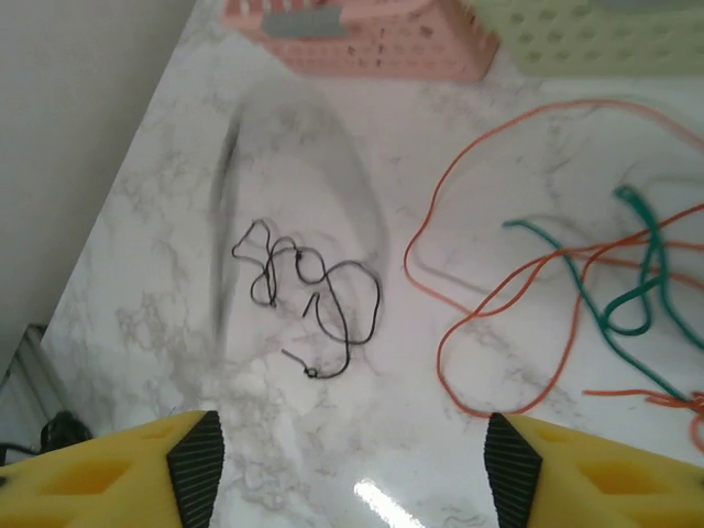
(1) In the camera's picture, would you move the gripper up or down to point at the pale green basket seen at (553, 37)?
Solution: Up from the camera's view.
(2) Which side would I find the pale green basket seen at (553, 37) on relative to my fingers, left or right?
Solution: Right, I think.
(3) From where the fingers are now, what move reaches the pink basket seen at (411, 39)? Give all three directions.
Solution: 3.3 cm to the right, 8.3 cm up and 22.2 cm forward, gripper frame.
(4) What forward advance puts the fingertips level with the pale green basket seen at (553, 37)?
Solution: I'd say 17.4 cm.
